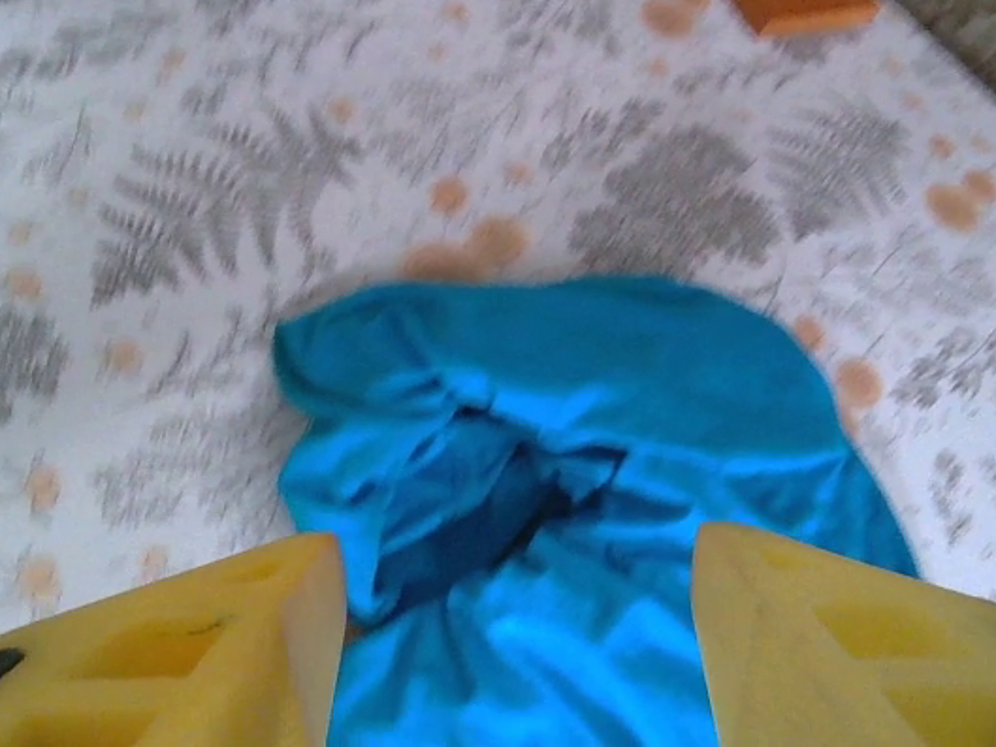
**Forward gap along the gripper's axis between gripper tips and the cloth at (518, 454) (inches)?**
7.1

